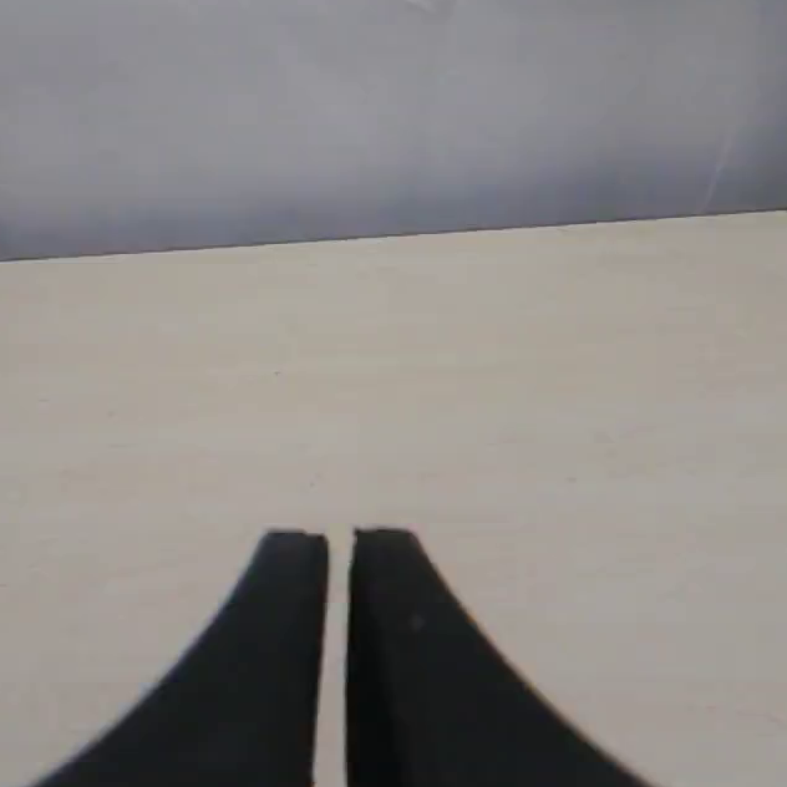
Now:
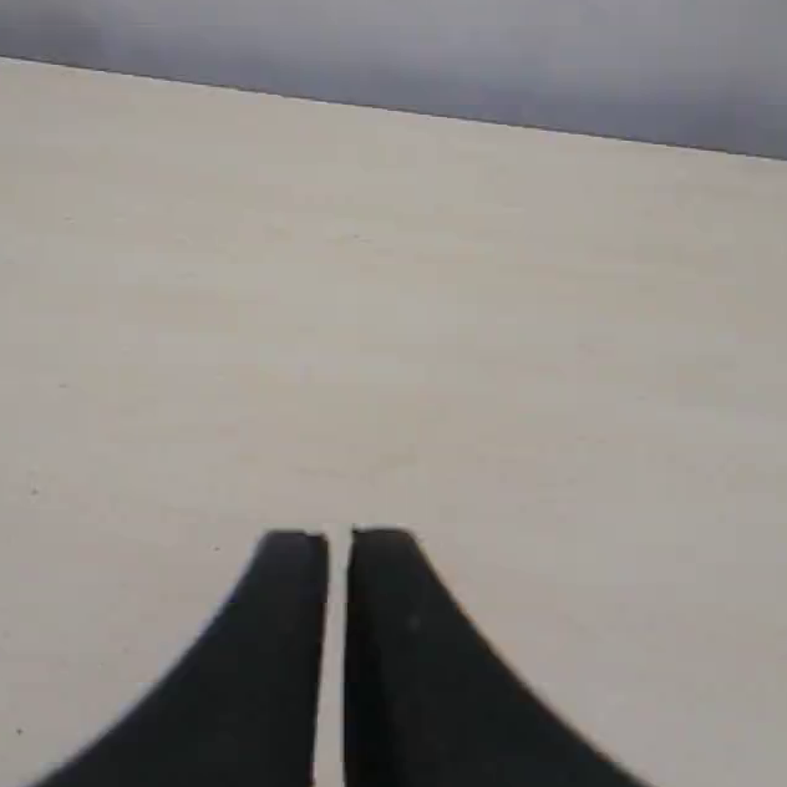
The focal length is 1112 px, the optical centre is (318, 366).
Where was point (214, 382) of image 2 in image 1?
[157, 546]
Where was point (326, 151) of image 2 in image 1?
[236, 296]
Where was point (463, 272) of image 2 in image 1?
[384, 386]
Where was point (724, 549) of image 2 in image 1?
[675, 610]
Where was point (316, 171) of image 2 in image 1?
[229, 317]
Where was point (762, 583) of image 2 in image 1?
[718, 636]
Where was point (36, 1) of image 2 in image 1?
out of view
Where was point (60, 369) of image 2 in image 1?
[3, 564]
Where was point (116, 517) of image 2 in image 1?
[76, 703]
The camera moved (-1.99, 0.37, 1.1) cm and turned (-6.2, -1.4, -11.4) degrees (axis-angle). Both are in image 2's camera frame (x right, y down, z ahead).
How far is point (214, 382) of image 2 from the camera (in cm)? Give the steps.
Match in image 1: (157, 546)
Lens distortion: small
Corrected for the turn = (157, 546) rotated by (6.2, 1.4, 11.4) degrees = (166, 392)
Shift in x = 166 - 214 = -48 px
Pixels from centre = 166 - 318 = -152 px
Depth = (focal length * move right - pixels from centre * move ahead) / shift = (1112 * (-1.99) - (-152) * 1.1) / (-48) = (-2212.88 - (-167.2)) / (-48) = -2045.68 / (-48) = 42.6 cm
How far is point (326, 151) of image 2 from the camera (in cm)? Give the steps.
Match in image 1: (236, 296)
Lens distortion: small
Corrected for the turn = (236, 296) rotated by (6.2, 1.4, 11.4) degrees = (290, 162)
Shift in x = 290 - 326 = -36 px
Pixels from centre = 290 - 318 = -28 px
Depth = (focal length * move right - pixels from centre * move ahead) / shift = (1112 * (-1.99) - (-28) * 1.1) / (-36) = (-2212.88 - (-30.8)) / (-36) = -2182.08 / (-36) = 60.6 cm
